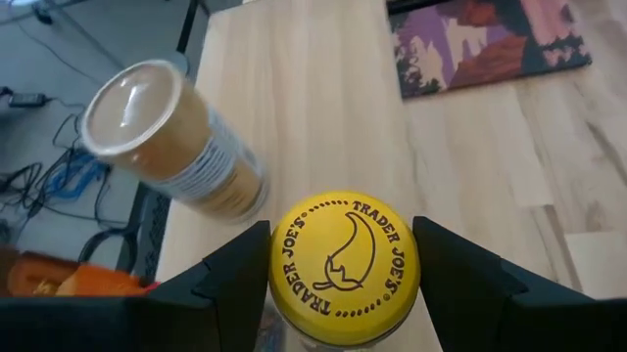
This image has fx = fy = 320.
For a two-finger grasp, how wide is the tan-lidded jar at <177, 137>? Answer: about 2.1 inches
Tell me how long the tan-lidded jar at <177, 137> is, end to end. Answer: about 4.7 inches
Depth estimate for the yellow-lidded jar at <343, 264>, please. Answer: about 3.7 inches
Give me the depth of the tan-lidded jar at <177, 137>. Answer: about 6.0 inches
